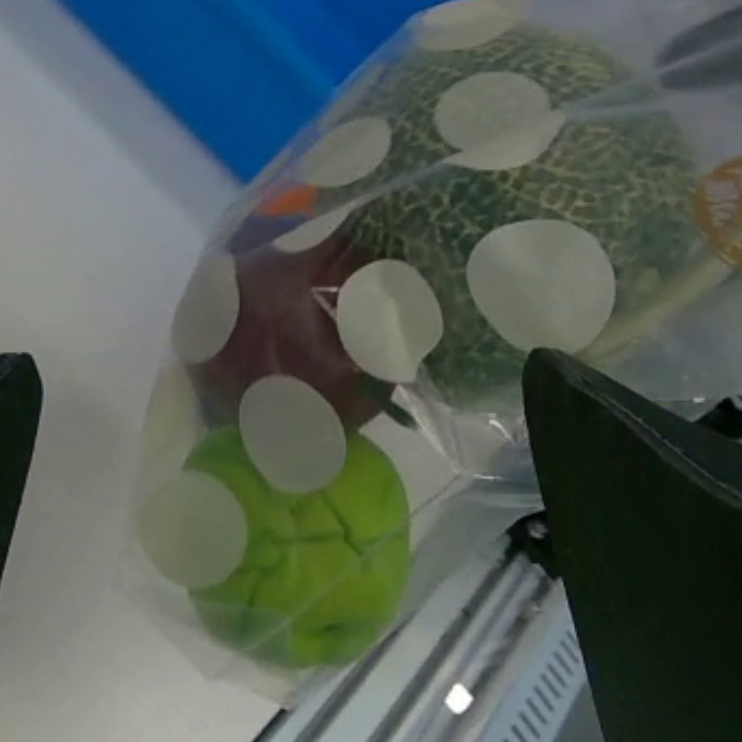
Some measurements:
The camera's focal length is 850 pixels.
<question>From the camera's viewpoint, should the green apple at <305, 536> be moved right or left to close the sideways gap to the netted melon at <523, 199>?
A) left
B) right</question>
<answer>B</answer>
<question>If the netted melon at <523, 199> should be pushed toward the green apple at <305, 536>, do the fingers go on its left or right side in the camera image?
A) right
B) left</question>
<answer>A</answer>
